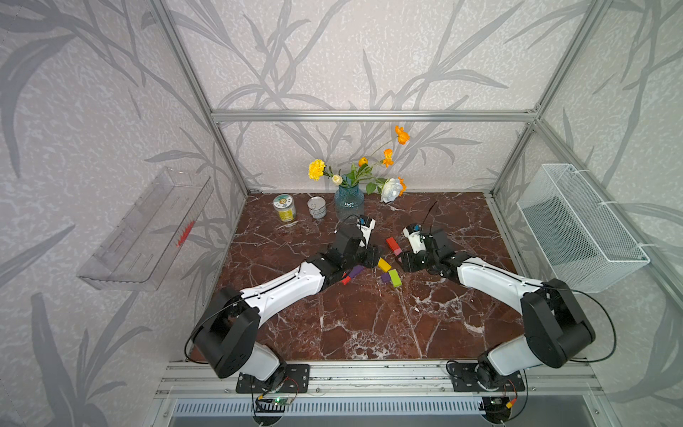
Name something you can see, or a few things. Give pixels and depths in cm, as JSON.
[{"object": "blue glass vase", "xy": [350, 201], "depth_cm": 103.7}, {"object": "yellow orange flower bouquet", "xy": [390, 189], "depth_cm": 85.1}, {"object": "aluminium frame post", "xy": [229, 156], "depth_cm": 108.0}, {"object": "white tin can", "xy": [316, 204], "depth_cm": 110.7}, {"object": "yellow green tin can", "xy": [285, 204], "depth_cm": 107.0}]
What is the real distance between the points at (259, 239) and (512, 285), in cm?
89.7
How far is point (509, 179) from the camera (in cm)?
116.7
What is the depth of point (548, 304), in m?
0.500
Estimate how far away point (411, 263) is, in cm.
80.6
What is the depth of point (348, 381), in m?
0.751
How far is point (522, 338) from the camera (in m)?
0.523
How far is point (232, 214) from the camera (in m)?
1.176
